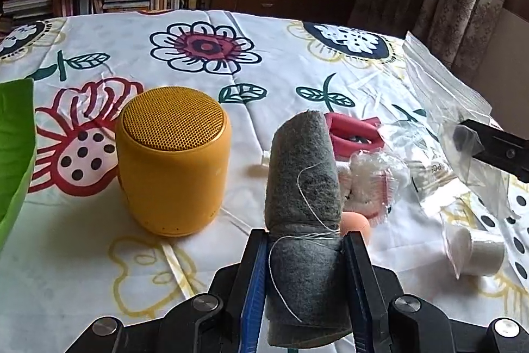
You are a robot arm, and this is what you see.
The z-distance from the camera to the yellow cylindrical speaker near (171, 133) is 16.7 cm.
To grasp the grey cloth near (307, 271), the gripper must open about 2.4 cm.
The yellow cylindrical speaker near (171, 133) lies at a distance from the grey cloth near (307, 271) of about 10.6 cm.
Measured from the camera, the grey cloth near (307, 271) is 10.6 cm away.
